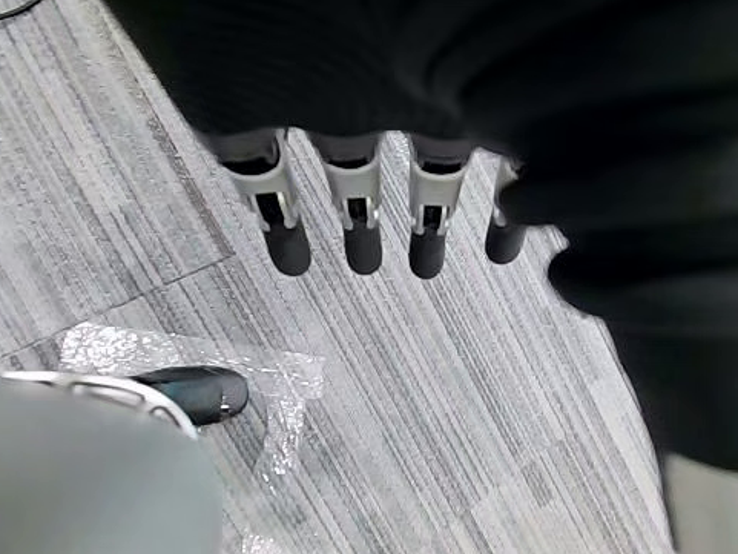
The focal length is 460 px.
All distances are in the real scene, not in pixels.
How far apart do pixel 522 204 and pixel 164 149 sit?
1.848ft

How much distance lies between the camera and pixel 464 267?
61.4 centimetres

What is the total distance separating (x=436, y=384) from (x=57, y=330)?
1.409ft

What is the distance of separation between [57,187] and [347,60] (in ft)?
1.856

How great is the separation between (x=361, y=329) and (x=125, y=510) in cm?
43.8

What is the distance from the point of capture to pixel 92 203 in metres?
0.536

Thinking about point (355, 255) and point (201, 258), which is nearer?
point (355, 255)

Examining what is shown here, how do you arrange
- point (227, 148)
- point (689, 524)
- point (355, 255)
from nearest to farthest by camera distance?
point (689, 524) < point (227, 148) < point (355, 255)

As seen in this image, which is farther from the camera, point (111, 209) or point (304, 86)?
point (111, 209)

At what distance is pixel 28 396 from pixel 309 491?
443mm

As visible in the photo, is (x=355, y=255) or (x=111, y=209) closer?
(x=355, y=255)

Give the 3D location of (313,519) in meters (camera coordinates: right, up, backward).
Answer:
(-0.066, -0.292, -0.543)

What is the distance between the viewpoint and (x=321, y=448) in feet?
1.819

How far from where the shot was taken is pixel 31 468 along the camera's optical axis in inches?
5.35

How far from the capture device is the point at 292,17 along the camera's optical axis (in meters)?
0.067

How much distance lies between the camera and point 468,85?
6.2 centimetres

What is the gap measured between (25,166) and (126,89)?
0.132 meters

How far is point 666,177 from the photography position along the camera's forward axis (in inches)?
1.97

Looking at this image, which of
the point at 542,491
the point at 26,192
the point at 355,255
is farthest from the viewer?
the point at 542,491

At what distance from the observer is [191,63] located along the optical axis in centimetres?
7.9

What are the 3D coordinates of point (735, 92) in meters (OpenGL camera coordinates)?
(0.037, 0.018, -0.045)

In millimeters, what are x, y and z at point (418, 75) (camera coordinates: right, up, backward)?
(7, 28, -68)

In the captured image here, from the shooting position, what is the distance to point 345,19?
0.212 feet
